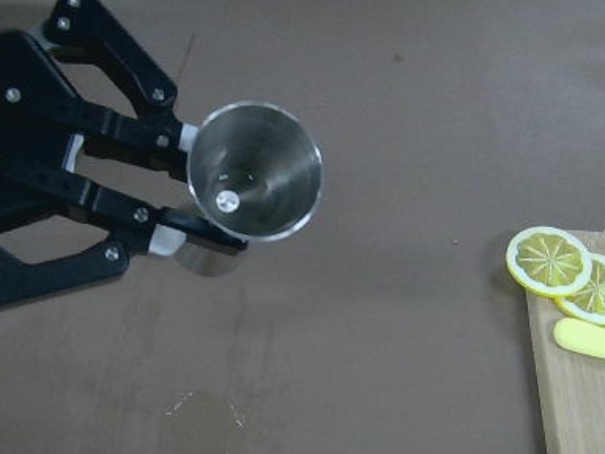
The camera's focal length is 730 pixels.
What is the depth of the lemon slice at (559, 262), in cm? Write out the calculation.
Physical span ≈ 5.8 cm
Endpoints: (506, 262), (590, 262)
Span in pixels = 590 - 506 = 84 px
Depth = focal length * physical span / span in pixels = 730 * 5.8 / 84 = 50.4 cm
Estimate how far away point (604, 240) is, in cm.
53.2
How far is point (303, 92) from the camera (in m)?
0.602
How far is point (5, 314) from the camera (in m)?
0.493
